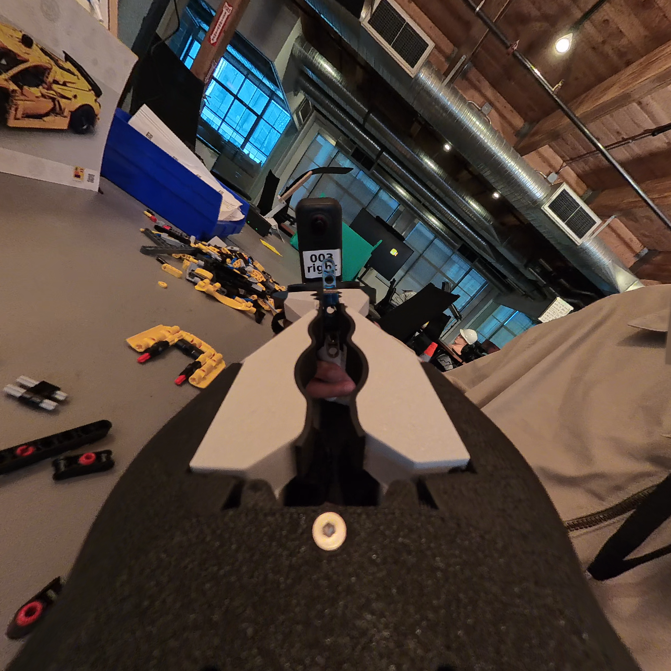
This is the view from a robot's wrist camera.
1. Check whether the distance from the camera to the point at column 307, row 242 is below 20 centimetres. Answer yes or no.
no
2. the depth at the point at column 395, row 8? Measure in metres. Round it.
I'd estimate 2.66 metres.
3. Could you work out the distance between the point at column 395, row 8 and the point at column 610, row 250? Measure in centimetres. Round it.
About 355 centimetres.
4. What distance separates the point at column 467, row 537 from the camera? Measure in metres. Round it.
About 0.05 metres.
